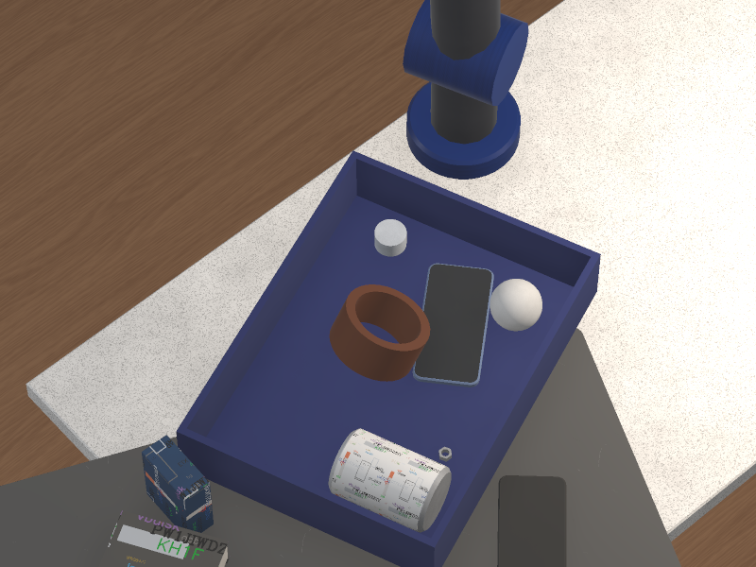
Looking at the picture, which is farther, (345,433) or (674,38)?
(674,38)

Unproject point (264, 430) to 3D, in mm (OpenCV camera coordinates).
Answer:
(-121, 156, 3399)

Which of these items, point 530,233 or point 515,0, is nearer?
point 530,233

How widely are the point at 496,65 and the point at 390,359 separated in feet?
1.10

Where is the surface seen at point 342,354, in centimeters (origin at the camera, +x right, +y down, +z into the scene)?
(-3.8, 7.6, 339.1)

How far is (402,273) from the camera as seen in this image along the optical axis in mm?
3506

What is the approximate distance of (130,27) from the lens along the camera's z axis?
4882 millimetres

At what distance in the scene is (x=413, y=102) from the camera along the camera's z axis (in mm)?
3592

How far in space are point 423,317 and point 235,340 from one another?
206 mm

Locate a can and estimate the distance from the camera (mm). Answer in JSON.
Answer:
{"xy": [389, 480], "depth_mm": 3285}

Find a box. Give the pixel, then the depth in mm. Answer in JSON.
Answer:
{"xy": [177, 486], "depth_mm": 3262}

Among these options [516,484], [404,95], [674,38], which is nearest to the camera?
[516,484]

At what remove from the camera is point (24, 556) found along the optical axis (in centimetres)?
332.1

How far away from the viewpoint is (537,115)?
3625 mm

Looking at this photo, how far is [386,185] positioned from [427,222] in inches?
2.50

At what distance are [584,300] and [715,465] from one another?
23.1 centimetres

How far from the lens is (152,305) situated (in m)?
3.49

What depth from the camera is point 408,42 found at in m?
3.44

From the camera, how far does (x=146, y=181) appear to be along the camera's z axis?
4728mm
